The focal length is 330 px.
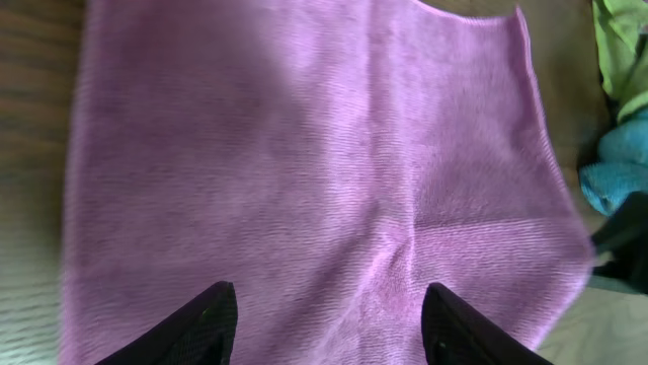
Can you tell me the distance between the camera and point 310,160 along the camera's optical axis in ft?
0.622

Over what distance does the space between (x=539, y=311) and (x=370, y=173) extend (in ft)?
0.532

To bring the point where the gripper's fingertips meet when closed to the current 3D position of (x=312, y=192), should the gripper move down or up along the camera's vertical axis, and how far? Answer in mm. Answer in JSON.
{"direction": "up", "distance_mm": 28}

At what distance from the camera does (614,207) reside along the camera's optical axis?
0.401 metres

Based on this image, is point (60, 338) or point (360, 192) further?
point (360, 192)

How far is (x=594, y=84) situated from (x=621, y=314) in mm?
330

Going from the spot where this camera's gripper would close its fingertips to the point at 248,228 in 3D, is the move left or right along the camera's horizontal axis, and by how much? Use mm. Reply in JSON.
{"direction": "left", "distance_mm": 39}

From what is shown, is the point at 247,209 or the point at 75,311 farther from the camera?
the point at 247,209

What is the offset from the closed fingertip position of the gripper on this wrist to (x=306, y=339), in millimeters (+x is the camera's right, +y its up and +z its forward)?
(-11, -54, 88)

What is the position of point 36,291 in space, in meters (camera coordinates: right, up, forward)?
(-0.111, -0.042, 0.125)

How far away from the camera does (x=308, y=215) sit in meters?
0.189

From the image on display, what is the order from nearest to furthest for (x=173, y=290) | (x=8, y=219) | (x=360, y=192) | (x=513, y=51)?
(x=8, y=219) → (x=173, y=290) → (x=360, y=192) → (x=513, y=51)

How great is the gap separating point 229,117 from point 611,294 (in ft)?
1.834

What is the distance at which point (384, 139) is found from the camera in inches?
8.67

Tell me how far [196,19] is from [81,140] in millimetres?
76

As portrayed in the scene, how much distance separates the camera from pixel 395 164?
22.6cm

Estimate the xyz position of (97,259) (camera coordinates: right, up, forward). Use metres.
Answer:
(-0.095, -0.031, 0.135)

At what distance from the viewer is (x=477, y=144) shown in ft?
0.908

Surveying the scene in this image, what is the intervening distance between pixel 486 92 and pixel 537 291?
168mm

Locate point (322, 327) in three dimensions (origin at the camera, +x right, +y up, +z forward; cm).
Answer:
(-0.3, -8.4, 18.9)

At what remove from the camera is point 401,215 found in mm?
228

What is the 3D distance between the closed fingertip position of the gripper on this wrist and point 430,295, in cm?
3.0

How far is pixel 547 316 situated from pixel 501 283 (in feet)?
0.120

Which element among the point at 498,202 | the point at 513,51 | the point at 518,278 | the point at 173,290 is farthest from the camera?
the point at 513,51

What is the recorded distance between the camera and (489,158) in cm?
28.0

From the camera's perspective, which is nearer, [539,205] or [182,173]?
[182,173]

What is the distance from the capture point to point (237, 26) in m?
0.168
